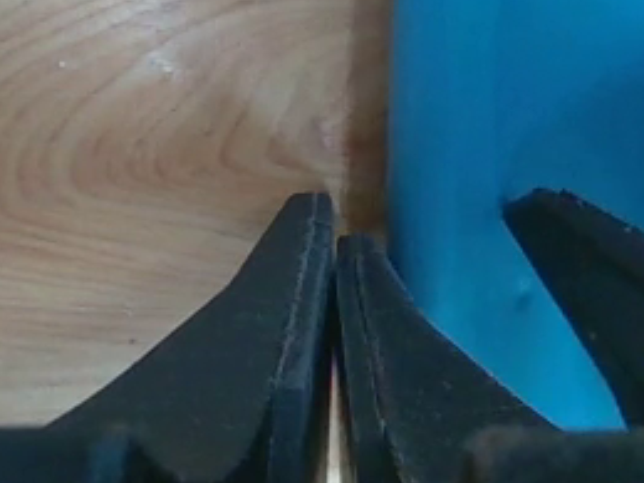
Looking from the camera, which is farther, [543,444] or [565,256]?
[565,256]

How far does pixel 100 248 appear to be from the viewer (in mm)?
142

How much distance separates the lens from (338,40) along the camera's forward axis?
143 millimetres

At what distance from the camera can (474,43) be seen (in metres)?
0.140

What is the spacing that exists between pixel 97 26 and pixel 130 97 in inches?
0.41

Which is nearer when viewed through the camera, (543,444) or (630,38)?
(543,444)

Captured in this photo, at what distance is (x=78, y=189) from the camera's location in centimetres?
13.7

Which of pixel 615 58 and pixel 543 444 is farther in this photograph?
pixel 615 58

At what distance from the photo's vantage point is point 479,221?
0.495 feet

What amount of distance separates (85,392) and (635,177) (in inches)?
3.35

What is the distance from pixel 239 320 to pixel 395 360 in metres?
0.018

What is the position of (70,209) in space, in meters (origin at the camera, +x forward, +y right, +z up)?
(0.138, -0.032, 0.004)

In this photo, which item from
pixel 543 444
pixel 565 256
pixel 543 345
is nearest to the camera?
pixel 543 444

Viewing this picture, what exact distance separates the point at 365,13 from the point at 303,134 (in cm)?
1.9

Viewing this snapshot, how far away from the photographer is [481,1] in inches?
5.42

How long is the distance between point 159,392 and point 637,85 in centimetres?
9.3

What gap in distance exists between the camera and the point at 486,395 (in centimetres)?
9.0

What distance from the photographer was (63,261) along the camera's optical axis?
14.0 cm

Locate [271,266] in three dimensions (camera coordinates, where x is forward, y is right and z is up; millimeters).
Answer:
(128, -6, -3)

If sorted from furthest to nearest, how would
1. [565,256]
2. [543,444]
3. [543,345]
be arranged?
[543,345] > [565,256] > [543,444]

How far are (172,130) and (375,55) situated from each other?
1.18 inches

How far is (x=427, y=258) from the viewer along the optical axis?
0.152 metres

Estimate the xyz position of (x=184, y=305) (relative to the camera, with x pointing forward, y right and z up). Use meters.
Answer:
(0.151, -0.019, -0.009)
